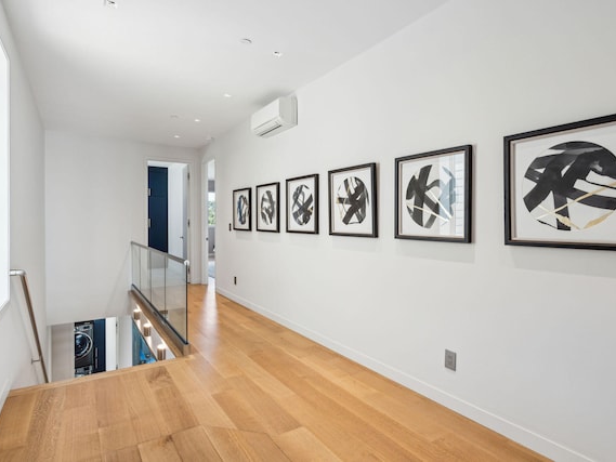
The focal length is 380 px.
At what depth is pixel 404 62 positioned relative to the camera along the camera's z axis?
2877 mm

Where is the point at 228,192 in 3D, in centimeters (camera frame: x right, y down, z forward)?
(-129, -64, 624)

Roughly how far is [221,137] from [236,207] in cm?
144

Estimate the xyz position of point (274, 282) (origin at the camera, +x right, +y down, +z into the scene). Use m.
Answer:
(-0.42, 0.65, 4.78)

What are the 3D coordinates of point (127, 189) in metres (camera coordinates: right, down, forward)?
(-3.35, -0.76, 7.10)

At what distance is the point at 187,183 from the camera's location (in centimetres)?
781

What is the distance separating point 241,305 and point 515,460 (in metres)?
4.15

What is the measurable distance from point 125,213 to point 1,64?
14.7ft

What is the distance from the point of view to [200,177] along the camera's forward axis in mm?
7762

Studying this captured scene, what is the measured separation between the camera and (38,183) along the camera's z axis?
5.45 metres

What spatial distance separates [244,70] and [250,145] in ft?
5.64

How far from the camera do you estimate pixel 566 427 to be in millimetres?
1928

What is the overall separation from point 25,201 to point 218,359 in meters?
2.67

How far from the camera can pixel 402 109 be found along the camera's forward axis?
9.50 feet

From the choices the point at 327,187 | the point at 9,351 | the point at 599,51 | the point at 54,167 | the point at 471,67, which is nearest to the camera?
the point at 599,51

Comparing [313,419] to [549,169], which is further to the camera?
[313,419]

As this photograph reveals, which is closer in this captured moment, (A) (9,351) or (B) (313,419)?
(B) (313,419)

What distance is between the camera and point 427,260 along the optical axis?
270 cm

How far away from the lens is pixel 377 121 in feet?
10.3

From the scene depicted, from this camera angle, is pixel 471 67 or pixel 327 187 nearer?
pixel 471 67

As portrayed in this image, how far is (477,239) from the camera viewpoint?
2.36 m

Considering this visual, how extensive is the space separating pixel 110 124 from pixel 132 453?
17.3 feet

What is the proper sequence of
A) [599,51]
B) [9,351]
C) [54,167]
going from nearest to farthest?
1. [599,51]
2. [9,351]
3. [54,167]
